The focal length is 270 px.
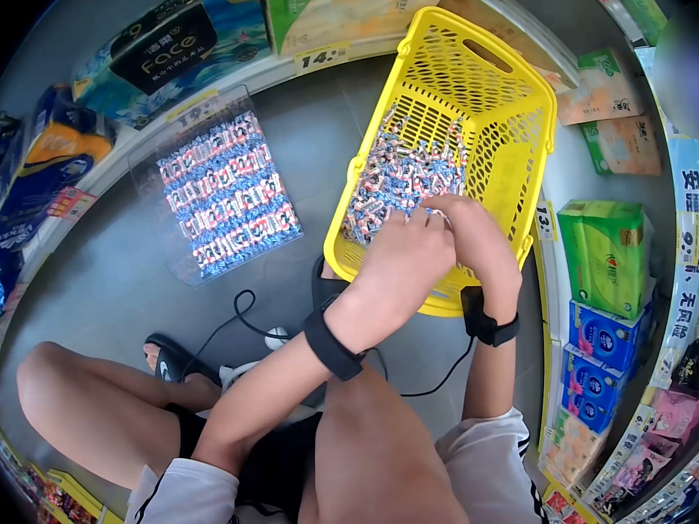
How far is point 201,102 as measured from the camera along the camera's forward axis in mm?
343

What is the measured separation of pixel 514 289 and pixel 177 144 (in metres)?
0.63

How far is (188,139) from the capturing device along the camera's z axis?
43.0 cm

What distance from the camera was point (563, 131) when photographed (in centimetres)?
46.6

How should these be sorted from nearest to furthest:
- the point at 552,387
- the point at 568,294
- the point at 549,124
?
the point at 549,124
the point at 568,294
the point at 552,387

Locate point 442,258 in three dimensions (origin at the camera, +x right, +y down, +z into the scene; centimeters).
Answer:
(8.8, -0.4, 24.5)

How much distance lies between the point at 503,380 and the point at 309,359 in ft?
0.88

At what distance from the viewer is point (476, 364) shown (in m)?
0.32

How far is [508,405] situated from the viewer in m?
0.29

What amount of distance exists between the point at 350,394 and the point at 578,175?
2.409ft

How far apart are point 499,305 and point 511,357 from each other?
88 mm

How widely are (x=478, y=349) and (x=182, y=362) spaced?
60.8cm

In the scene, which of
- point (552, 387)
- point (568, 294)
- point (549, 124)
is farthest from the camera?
point (552, 387)

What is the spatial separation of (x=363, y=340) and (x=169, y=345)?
1.799ft

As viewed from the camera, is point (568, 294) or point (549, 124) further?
point (568, 294)

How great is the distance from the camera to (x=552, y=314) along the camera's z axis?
57.1 centimetres

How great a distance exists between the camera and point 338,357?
0.676 ft

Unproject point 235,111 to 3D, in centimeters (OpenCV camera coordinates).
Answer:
(-22.8, -30.0, 43.7)

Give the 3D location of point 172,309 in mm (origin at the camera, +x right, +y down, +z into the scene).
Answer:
(-396, 101, 496)

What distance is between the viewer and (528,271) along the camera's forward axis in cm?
67.7

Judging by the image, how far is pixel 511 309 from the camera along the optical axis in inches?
10.98
